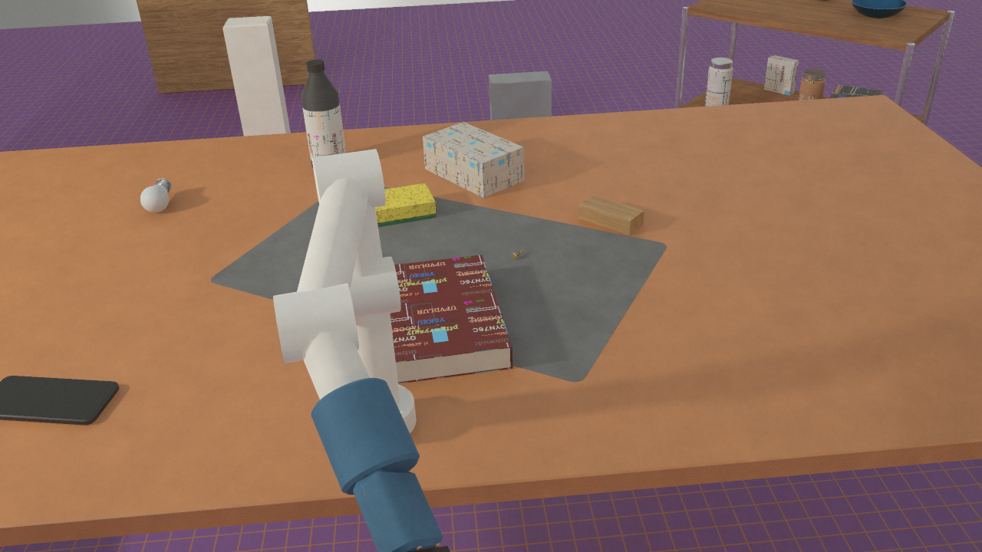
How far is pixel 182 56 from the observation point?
4172 mm

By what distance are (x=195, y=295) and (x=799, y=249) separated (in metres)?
0.859

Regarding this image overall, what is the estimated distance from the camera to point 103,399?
101.1cm

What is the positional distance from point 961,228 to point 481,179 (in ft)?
2.394

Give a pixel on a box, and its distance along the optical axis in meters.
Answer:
[474,159], 1.414 meters

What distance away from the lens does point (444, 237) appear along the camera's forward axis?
132.6 centimetres

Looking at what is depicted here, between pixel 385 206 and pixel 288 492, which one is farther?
pixel 385 206

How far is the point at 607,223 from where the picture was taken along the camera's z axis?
4.361 feet

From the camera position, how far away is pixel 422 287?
3.768 feet

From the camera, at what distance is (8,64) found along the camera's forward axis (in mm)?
4730

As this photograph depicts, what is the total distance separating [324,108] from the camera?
4.860 ft

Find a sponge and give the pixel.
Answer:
(406, 205)

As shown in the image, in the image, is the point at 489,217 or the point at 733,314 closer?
the point at 733,314

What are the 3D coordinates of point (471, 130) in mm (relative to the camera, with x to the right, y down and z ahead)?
(-34, -252, 1515)

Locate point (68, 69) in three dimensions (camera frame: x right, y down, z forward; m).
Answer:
(-2.238, -1.096, 4.629)

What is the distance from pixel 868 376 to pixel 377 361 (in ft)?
1.862

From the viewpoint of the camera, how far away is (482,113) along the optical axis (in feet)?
12.814

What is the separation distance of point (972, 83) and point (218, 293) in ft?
12.863

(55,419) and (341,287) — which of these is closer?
(341,287)
